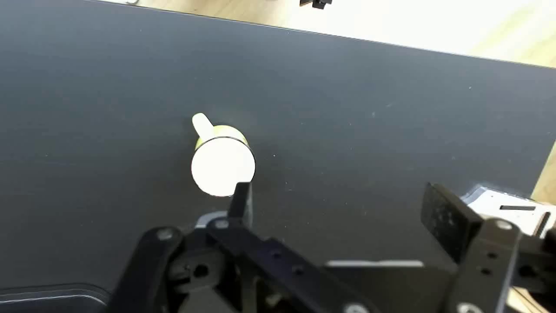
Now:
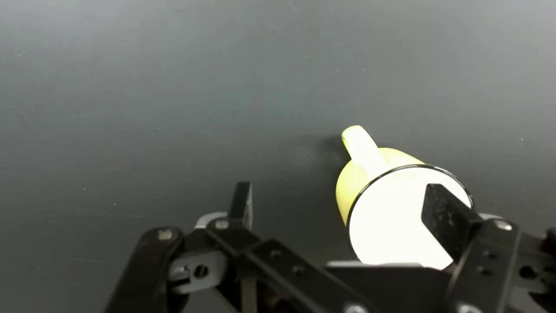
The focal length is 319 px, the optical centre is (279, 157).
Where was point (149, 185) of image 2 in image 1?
[69, 144]
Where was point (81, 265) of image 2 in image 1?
[18, 198]
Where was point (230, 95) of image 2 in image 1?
[124, 89]
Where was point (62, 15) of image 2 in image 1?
[2, 29]
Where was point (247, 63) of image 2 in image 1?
[135, 70]
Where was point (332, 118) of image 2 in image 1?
[191, 106]
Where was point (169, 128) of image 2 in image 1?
[83, 108]
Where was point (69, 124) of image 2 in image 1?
[8, 101]
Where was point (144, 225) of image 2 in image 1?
[66, 170]
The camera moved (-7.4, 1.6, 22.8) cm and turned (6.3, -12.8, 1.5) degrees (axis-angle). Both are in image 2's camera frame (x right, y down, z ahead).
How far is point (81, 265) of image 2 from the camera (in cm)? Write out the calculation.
Match in image 1: (18, 198)
Lens distortion: small
With the camera's turn undone = (18, 198) rotated by (-6.3, 12.8, -1.5) degrees = (118, 231)
Disparity in x = 118 - 81 = 37 px
Pixels from centre = 118 - 279 = -161 px
Depth = (focal length * move right - pixels from centre * move ahead) / disparity = (319 * (-7.4) - (-161) * 22.8) / 37 = (-2360.6 - (-3670.8)) / 37 = 1310.2 / 37 = 35.4 cm
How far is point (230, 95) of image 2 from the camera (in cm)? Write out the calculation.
Match in image 1: (124, 89)
Lens distortion: small
With the camera's turn undone = (124, 89) rotated by (-6.3, 12.8, -1.5) degrees = (205, 132)
Disparity in y = 132 - 95 = 37 px
Pixels from centre = 132 - 157 = -25 px
Depth = (focal length * move down - pixels from centre * move ahead) / disparity = (319 * 1.6 - (-25) * 22.8) / 37 = (510.4 - (-570)) / 37 = 1080.4 / 37 = 29.2 cm
